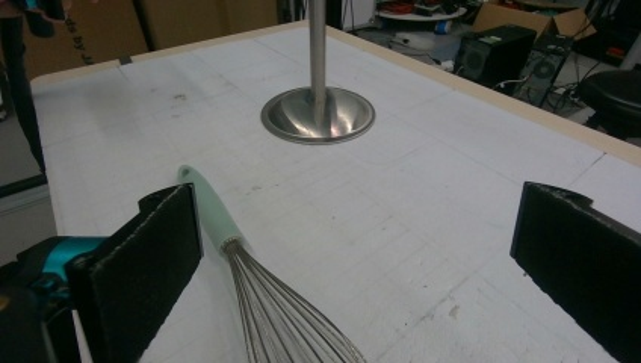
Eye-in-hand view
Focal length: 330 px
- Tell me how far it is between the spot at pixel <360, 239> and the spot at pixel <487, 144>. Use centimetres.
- Straight line: 20.9 centimetres.
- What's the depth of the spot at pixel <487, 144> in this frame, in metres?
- About 0.375 metres.
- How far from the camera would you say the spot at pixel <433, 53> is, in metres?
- Roughly 2.354 metres from the viewpoint.
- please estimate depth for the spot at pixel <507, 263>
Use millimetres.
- The camera is 252 millimetres from the spot at pixel <507, 263>.
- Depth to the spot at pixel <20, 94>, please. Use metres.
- The depth is 0.459 metres.
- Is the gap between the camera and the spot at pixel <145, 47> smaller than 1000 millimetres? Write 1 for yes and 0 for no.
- 0
